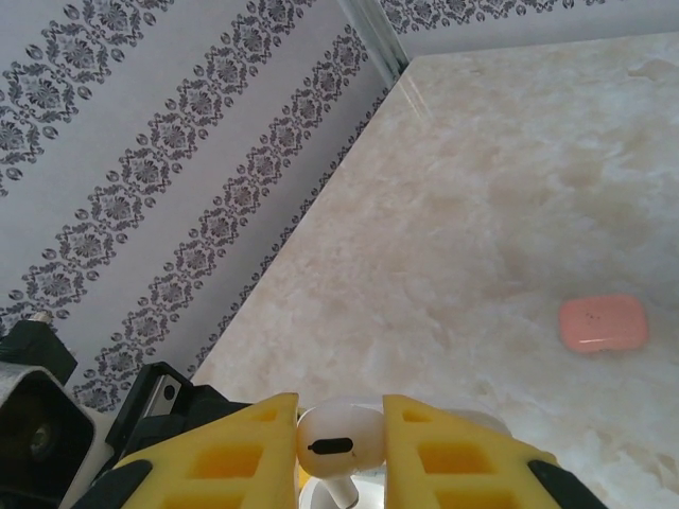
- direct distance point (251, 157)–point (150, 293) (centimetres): 25
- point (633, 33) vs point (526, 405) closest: point (526, 405)
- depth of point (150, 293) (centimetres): 60
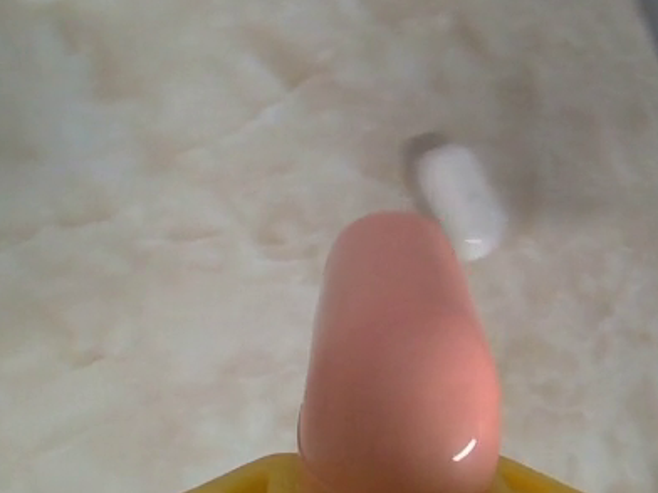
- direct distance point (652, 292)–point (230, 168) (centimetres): 35
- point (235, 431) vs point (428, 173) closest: point (235, 431)
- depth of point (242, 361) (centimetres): 24
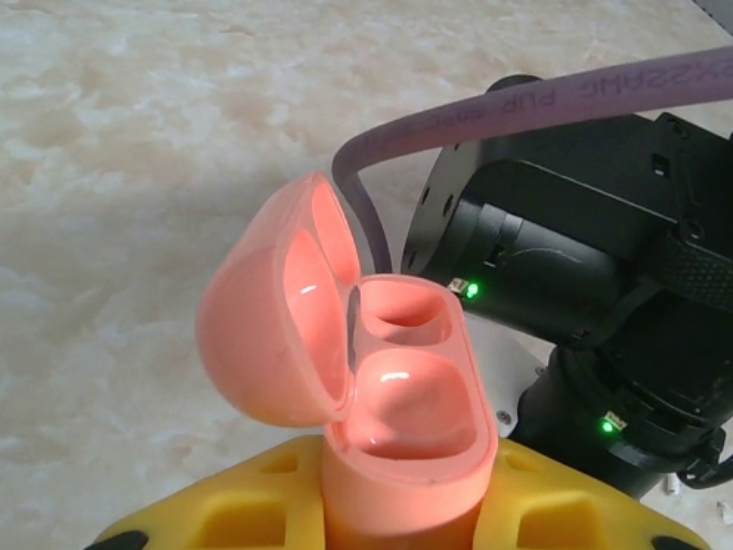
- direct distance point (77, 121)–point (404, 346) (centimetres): 40
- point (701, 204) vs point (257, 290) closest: point (257, 290)
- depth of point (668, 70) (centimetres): 8
